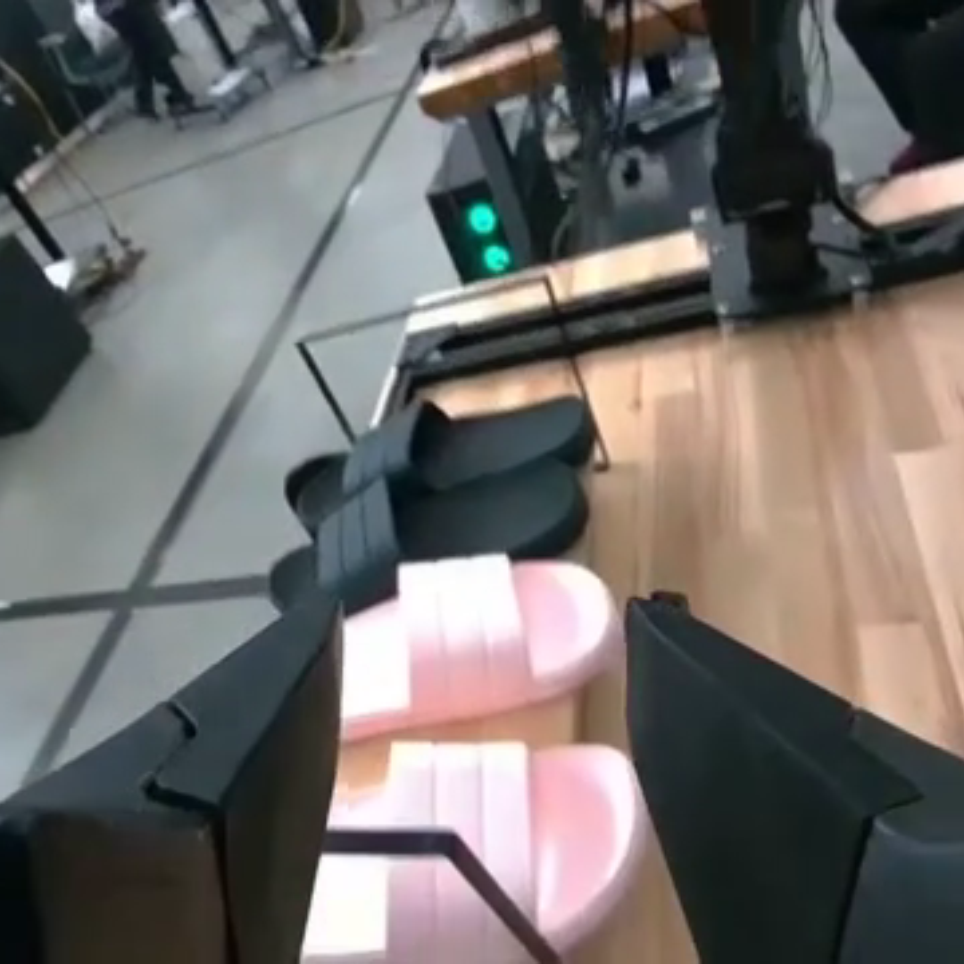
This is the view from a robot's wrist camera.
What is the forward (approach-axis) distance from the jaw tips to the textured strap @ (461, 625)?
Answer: approx. 35.5 cm
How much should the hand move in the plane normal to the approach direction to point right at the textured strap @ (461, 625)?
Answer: 1.4 cm to the right; 19.2 cm down
